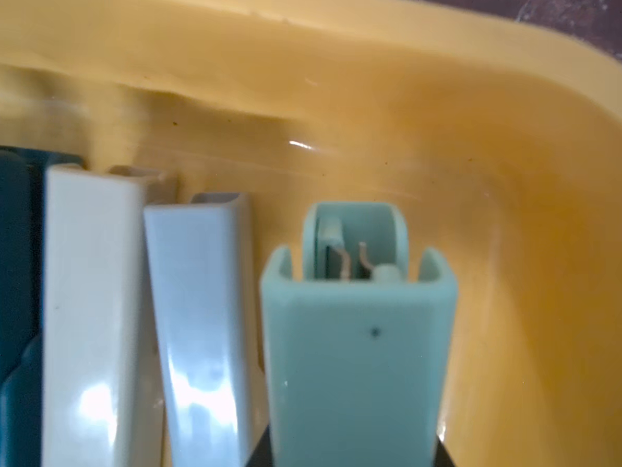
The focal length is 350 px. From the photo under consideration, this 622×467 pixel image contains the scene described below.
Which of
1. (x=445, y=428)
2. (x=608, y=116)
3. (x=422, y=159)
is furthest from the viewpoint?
(x=445, y=428)

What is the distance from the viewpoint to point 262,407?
0.403 ft

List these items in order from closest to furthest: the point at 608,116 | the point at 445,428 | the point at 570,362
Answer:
the point at 608,116 < the point at 570,362 < the point at 445,428

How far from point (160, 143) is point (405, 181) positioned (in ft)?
0.302

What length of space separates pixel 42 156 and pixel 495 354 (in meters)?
0.180

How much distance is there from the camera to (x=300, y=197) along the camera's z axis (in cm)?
13.6

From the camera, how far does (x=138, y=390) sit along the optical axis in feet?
0.399

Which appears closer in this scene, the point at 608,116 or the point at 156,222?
the point at 608,116

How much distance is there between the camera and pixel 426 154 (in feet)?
0.402

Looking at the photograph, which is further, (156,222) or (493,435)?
(493,435)

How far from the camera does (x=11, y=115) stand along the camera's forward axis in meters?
0.139

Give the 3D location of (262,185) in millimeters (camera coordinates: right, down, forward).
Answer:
(-17, -18, 136)

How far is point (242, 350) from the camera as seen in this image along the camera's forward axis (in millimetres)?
113

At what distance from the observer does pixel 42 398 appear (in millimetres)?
132

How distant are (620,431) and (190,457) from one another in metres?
0.121

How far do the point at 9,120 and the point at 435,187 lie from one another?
160 mm

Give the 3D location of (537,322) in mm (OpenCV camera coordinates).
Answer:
(75, 27, 111)

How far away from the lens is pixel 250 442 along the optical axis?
0.119m

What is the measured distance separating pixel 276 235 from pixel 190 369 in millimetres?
51

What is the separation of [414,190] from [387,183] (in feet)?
0.035

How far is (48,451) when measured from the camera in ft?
0.401

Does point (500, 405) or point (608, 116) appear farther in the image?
point (500, 405)

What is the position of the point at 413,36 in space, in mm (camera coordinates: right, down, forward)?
(18, -33, 59)
